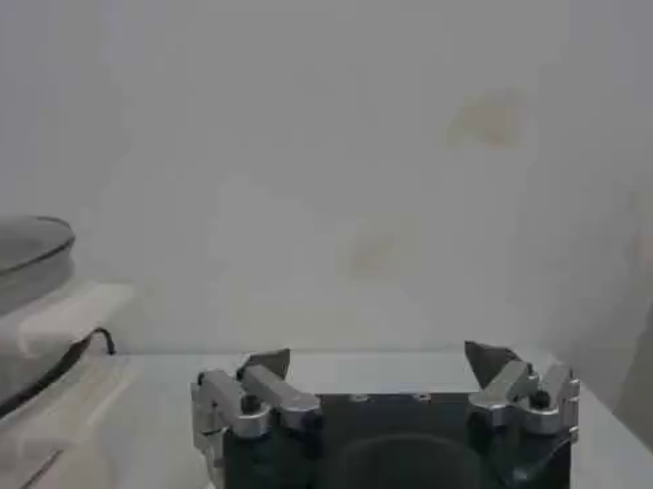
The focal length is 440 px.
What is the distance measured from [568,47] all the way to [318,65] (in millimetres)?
328

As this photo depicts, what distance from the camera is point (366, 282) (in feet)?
2.075

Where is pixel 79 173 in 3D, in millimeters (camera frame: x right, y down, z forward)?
(-315, -91, 577)

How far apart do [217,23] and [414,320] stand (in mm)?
473

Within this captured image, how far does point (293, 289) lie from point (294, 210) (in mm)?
114

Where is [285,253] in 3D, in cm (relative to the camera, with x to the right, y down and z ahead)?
(-5.7, 1.2, 62.7)

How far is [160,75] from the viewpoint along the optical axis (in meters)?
0.552

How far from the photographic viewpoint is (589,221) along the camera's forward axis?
0.577 metres

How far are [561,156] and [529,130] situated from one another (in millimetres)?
59

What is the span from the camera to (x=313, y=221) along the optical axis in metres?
0.613

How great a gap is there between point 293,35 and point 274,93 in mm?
78

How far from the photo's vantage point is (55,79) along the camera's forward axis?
0.544 m

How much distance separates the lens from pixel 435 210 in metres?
0.599

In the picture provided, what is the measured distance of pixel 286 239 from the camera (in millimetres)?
623

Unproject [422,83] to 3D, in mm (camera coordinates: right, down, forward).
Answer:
(125, -210, 558)

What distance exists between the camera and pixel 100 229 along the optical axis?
1.951ft

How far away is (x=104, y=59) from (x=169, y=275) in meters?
0.282

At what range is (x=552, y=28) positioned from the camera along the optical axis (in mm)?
543
